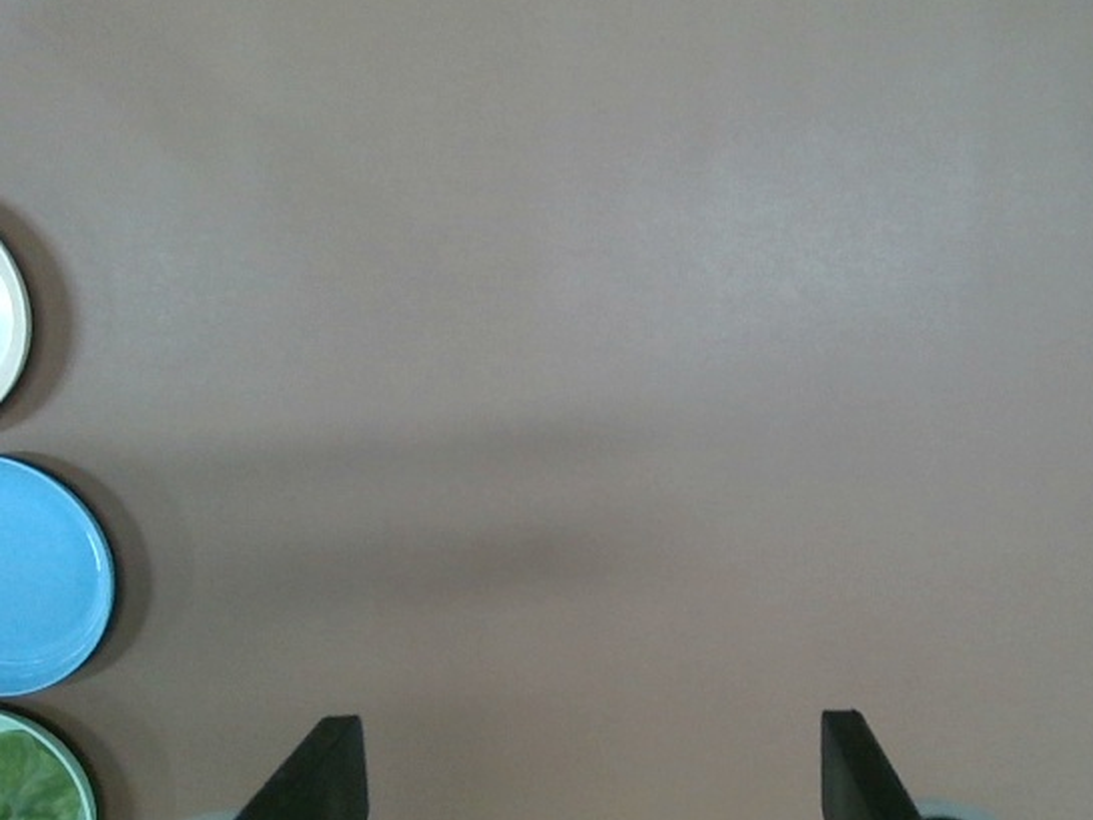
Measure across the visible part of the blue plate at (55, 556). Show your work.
True size ≈ 16.2 cm
Edges: (57, 482), (57, 680)
Size in pixels = 680 - 482 = 198 px
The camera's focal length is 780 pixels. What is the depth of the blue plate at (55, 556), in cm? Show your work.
Distance from the camera = focal length · true size / size in pixels = 780 · 16.2 / 198 = 63.8 cm
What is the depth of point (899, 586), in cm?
62.3
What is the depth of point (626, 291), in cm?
59.6
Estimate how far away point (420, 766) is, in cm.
64.9
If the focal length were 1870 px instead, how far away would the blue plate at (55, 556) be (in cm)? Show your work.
Distance from the camera = focal length · true size / size in pixels = 1870 · 16.2 / 198 = 153.0 cm
